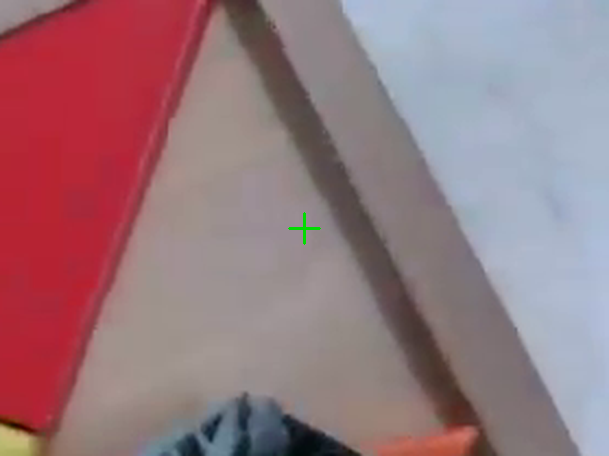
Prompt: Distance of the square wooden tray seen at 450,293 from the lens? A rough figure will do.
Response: 5 inches

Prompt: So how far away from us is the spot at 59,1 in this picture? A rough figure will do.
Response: 5 inches

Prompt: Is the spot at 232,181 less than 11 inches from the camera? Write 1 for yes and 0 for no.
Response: 1

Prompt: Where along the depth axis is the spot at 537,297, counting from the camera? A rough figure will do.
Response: 5 inches

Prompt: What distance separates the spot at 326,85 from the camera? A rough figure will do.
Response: 5 inches

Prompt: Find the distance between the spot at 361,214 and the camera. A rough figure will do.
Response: 5 inches

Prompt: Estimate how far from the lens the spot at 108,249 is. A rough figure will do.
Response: 5 inches

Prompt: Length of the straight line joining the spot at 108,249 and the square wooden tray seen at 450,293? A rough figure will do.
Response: 2 inches

